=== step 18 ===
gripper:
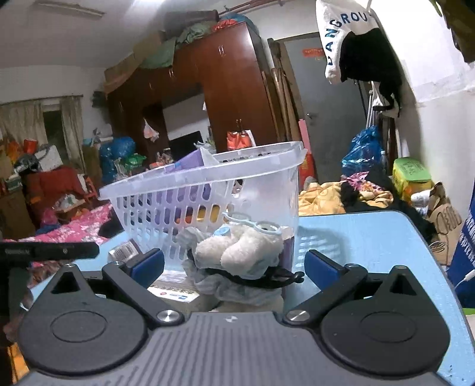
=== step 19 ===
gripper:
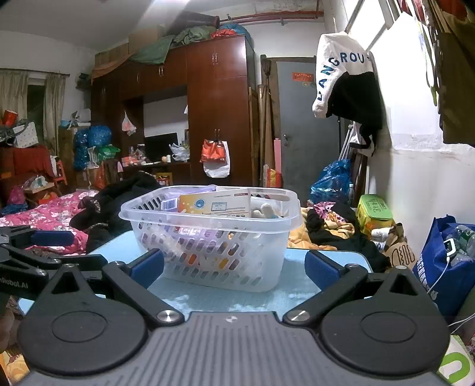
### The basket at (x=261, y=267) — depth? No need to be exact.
about 0.3 metres

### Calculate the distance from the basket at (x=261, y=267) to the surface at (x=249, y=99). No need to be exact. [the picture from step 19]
about 2.4 metres

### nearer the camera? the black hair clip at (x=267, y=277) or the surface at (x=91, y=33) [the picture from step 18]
the black hair clip at (x=267, y=277)

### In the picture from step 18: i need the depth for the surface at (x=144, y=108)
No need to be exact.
about 3.0 metres

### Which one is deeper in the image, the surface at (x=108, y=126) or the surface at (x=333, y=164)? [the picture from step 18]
the surface at (x=108, y=126)

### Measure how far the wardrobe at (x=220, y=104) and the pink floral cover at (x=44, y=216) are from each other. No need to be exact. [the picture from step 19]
about 2.1 metres

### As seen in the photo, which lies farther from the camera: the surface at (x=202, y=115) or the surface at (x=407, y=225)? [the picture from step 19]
the surface at (x=202, y=115)

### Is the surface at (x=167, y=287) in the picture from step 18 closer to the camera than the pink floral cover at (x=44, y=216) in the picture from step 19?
yes

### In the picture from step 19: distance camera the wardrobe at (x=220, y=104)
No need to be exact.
about 2.4 metres

